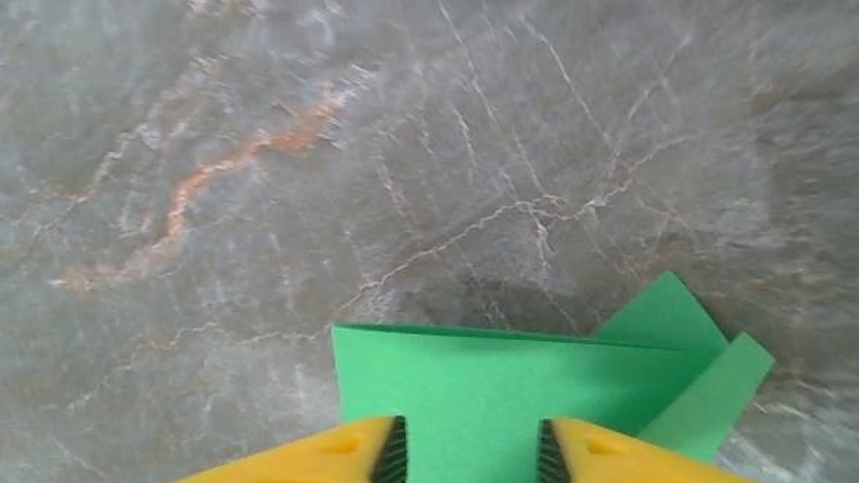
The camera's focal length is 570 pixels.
- What left-right shift would put the TCP in line with the thin bright green paper sheet @ (659, 377)? (in mm) Tell me briefly.
- 34 mm right, more or less.
- How far does the arm still need to advance before the fingertips are even with the thin bright green paper sheet @ (659, 377)? (in mm) Tell me briefly.
- About 14 mm along the axis.
